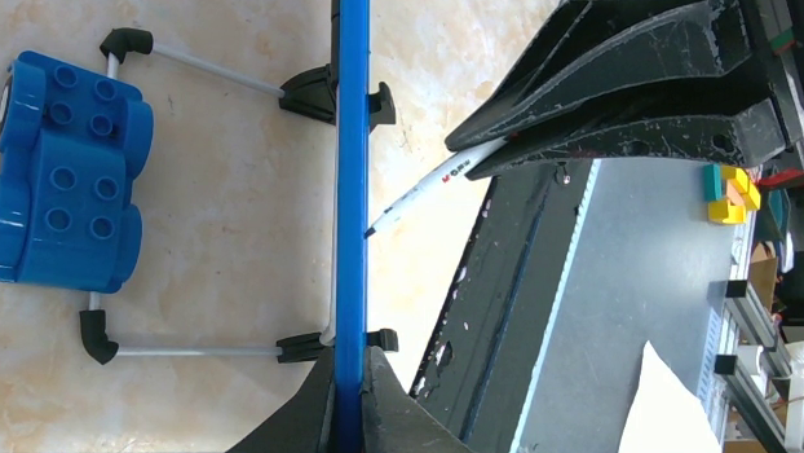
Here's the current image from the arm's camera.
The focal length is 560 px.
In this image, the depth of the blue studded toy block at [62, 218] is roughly 0.21 m.
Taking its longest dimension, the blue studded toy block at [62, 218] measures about 0.09 m.
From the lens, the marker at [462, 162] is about 0.25 m away.
